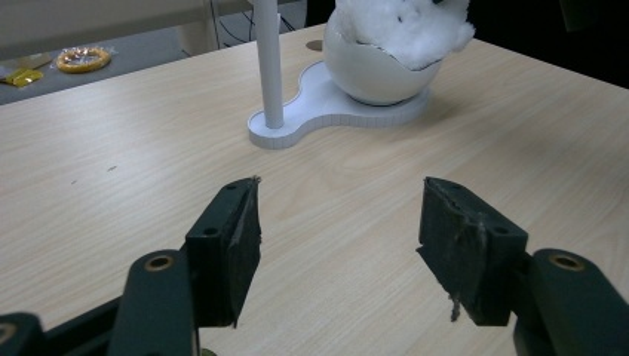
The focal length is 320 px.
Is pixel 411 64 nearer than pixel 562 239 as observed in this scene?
No

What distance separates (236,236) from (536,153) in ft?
1.215

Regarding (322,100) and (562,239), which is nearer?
(562,239)

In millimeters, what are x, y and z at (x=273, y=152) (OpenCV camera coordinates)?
(-42, -27, 333)

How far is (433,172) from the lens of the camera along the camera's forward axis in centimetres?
31.5

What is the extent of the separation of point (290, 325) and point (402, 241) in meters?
0.109

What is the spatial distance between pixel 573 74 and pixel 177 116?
572 mm

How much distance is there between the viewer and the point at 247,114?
38.3 cm

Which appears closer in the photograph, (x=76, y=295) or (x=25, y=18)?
(x=76, y=295)

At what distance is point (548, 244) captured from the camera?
257mm

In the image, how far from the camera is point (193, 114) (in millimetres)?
381

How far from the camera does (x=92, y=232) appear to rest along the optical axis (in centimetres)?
25.2

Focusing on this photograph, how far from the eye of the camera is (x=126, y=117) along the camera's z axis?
37.2 cm

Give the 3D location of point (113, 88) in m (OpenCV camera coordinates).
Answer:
(-0.267, -0.119, 0.424)

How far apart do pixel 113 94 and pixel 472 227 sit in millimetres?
465

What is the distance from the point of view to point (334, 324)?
206 millimetres

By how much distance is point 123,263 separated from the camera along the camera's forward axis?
0.234m

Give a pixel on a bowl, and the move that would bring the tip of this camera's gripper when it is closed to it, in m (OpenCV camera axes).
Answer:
(376, 73), offset (0.052, -0.113, 0.212)
